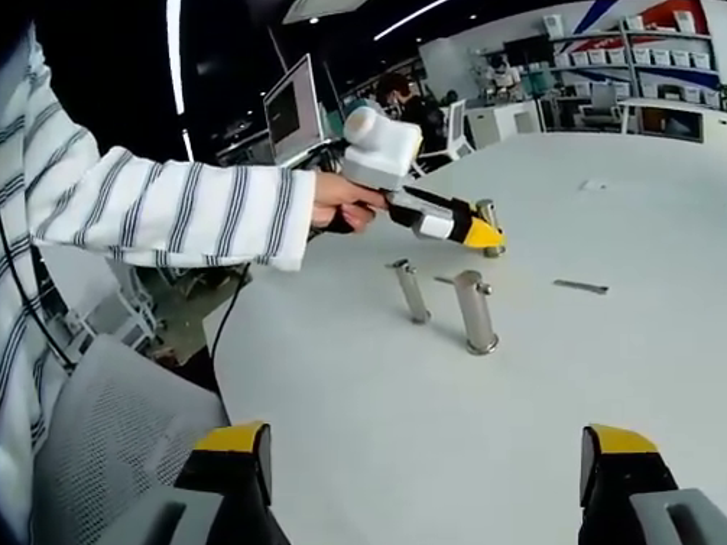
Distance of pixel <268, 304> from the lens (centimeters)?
45.7 cm
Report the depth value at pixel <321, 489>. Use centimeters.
16.6 cm
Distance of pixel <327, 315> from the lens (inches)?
14.0 in
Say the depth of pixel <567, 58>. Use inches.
139.6 in
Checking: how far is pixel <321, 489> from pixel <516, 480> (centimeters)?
12.5 cm
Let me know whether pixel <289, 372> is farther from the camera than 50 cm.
No
